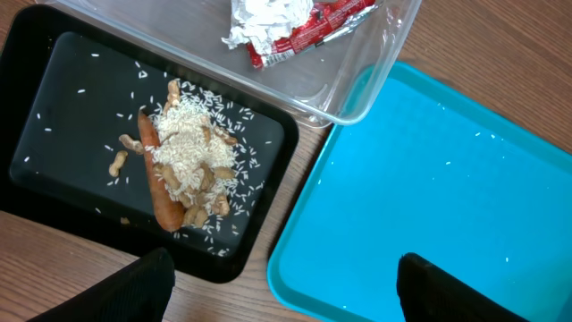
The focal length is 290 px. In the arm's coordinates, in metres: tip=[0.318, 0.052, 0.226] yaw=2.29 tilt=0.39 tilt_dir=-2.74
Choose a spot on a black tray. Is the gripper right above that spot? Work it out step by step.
Black tray: pixel (54, 186)
Going straight down, the gripper lands at: (259, 173)
Gap right in the picture ≈ -0.212 m
Gap up in the picture ≈ -0.013 m
Picture right, in the arm's axes = (cos(yaw), sin(yaw)) = (cos(2.29), sin(2.29)) = (-0.659, 0.752)
Picture up, in the arm's axes = (-sin(yaw), cos(yaw)) = (-0.752, -0.659)
Move = gap right × picture right + gap up × picture up = -0.212 × (-0.659, 0.752) + (-0.013) × (-0.752, -0.659) = (0.149, -0.151) m
Goal = tip + move = (0.318, 0.052) + (0.149, -0.151) = (0.467, -0.099) m
Length of the move = √(0.149² + (-0.151)²) = 0.212 m
Lined up (within 0.02 m)? 0.212 ≥ 0.02, so no
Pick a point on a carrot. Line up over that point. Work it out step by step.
Carrot: pixel (167, 208)
Going straight down, the gripper lands at: (259, 173)
Gap right in the picture ≈ -0.092 m
Gap up in the picture ≈ -0.032 m
Picture right, in the arm's axes = (cos(yaw), sin(yaw)) = (cos(2.29), sin(2.29)) = (-0.659, 0.752)
Picture up, in the arm's axes = (-sin(yaw), cos(yaw)) = (-0.752, -0.659)
Move = gap right × picture right + gap up × picture up = -0.092 × (-0.659, 0.752) + (-0.032) × (-0.752, -0.659) = (0.085, -0.048) m
Goal = tip + move = (0.318, 0.052) + (0.085, -0.048) = (0.403, 0.004) m
Length of the move = √(0.085² + (-0.048)²) = 0.098 m
Lined up before the move (within 0.02 m)? 0.098 ≥ 0.02, so no
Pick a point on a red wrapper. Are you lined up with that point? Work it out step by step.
Red wrapper: pixel (331, 13)
Going straight down, the gripper lands at: (259, 173)
Gap right in the picture ≈ 0.069 m
Gap up in the picture ≈ 0.163 m
Picture right, in the arm's axes = (cos(yaw), sin(yaw)) = (cos(2.29), sin(2.29)) = (-0.659, 0.752)
Picture up, in the arm's axes = (-sin(yaw), cos(yaw)) = (-0.752, -0.659)
Move = gap right × picture right + gap up × picture up = 0.069 × (-0.659, 0.752) + 0.163 × (-0.752, -0.659) = (-0.168, -0.056) m
Goal = tip + move = (0.318, 0.052) + (-0.168, -0.056) = (0.150, -0.004) m
Length of the move = √((-0.168)² + (-0.056)²) = 0.177 m
Lined up (within 0.02 m)? 0.177 ≥ 0.02, so no
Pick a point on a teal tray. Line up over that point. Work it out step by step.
Teal tray: pixel (438, 183)
Going straight down, the gripper lands at: (259, 173)
Gap right in the picture ≈ 0.216 m
Gap up in the picture ≈ -0.013 m
Picture right, in the arm's axes = (cos(yaw), sin(yaw)) = (cos(2.29), sin(2.29)) = (-0.659, 0.752)
Picture up, in the arm's axes = (-sin(yaw), cos(yaw)) = (-0.752, -0.659)
Move = gap right × picture right + gap up × picture up = 0.216 × (-0.659, 0.752) + (-0.013) × (-0.752, -0.659) = (-0.133, 0.171) m
Goal = tip + move = (0.318, 0.052) + (-0.133, 0.171) = (0.185, 0.223) m
Length of the move = √((-0.133)² + 0.171²) = 0.217 m
Lined up before the move (within 0.02 m)? 0.217 ≥ 0.02, so no
